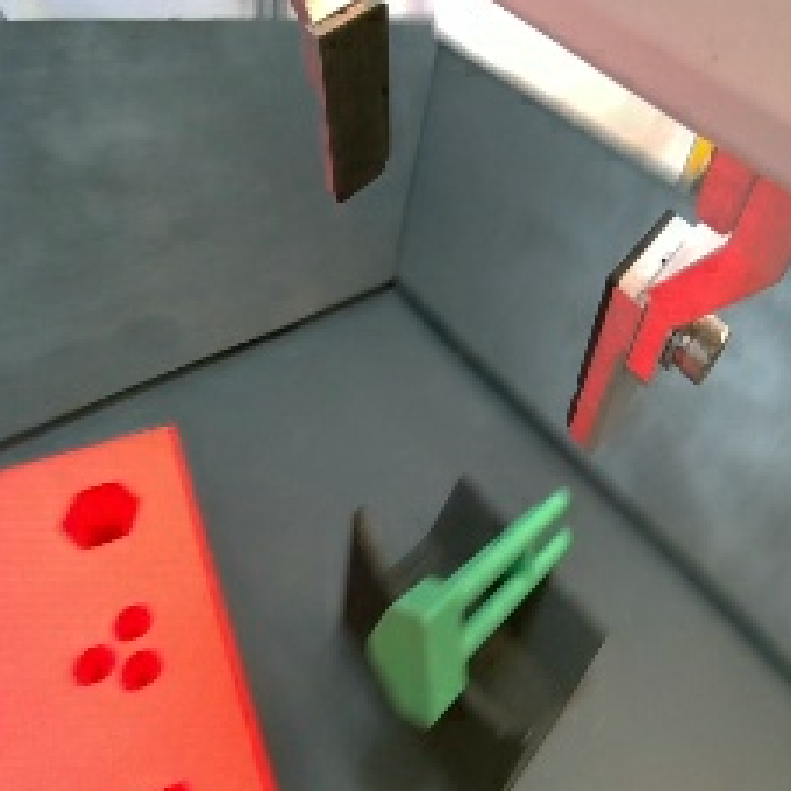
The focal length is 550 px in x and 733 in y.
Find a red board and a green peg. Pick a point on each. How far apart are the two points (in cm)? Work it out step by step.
Red board: at (117, 698), depth ~ 23.7 cm
Green peg: at (421, 652), depth ~ 23.8 cm
Gap in the image plane ~ 13.4 cm
Depth gap = 23.8 - 23.7 = 0.1 cm
Distance = sqrt(gap in the image plane**2 + depth gap**2) = sqrt(13.4**2 + 0.1**2) = 13.4 cm
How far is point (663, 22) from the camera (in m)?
0.065
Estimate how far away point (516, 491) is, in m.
0.435
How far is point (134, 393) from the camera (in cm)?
41.4
